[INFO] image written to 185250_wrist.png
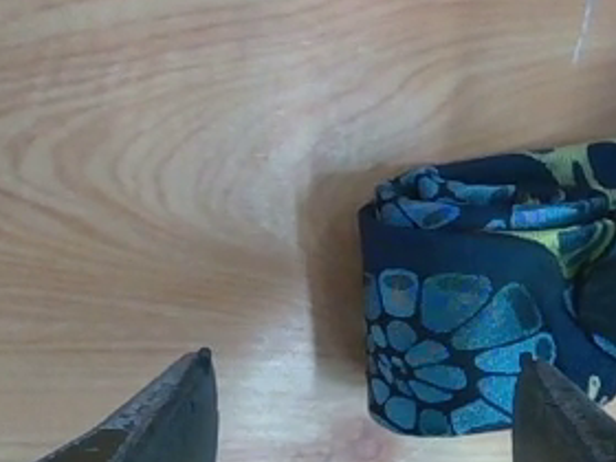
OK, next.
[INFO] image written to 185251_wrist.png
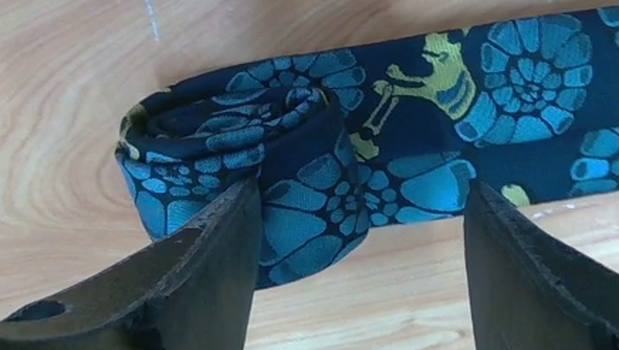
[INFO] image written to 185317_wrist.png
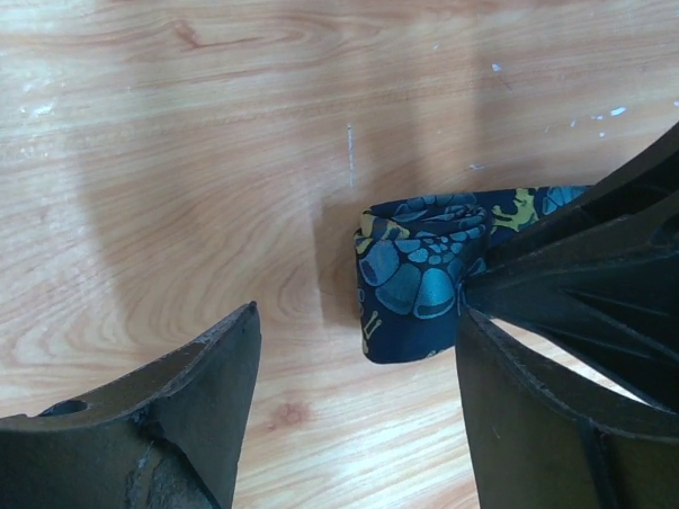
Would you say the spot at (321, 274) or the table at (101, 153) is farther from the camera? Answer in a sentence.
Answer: The spot at (321, 274), it's more distant.
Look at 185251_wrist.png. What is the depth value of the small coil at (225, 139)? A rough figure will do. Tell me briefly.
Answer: Maybe 142 mm.
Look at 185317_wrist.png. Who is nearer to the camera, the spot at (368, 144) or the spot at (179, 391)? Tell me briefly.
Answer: Looks like the spot at (179, 391).
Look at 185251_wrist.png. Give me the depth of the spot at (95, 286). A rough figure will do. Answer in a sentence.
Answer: It's 90 mm away.
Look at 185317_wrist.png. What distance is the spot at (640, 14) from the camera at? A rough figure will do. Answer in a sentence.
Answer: The spot at (640, 14) sits about 210 mm away.
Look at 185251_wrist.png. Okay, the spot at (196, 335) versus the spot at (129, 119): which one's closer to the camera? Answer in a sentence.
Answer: The spot at (196, 335) is nearer the lens.
